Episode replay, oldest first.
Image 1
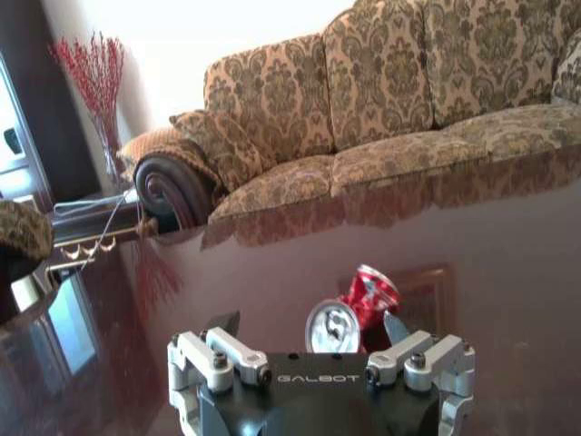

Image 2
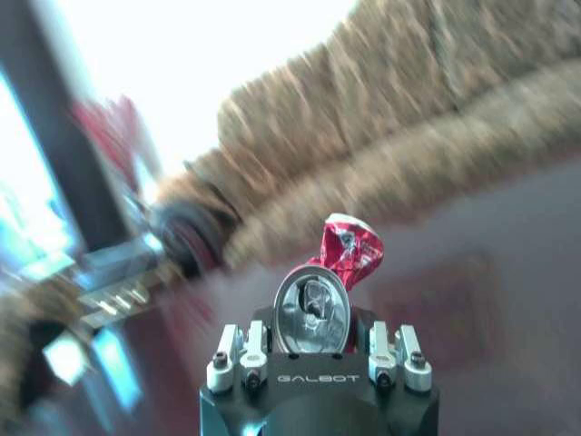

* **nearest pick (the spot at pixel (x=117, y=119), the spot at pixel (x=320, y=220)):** spot at pixel (x=320, y=220)
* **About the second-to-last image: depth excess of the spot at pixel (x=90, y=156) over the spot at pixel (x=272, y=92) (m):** 0.64
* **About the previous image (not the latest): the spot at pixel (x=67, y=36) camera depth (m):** 2.11
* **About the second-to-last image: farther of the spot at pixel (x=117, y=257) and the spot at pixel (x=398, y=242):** spot at pixel (x=117, y=257)
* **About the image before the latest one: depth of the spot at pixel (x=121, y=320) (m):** 0.48
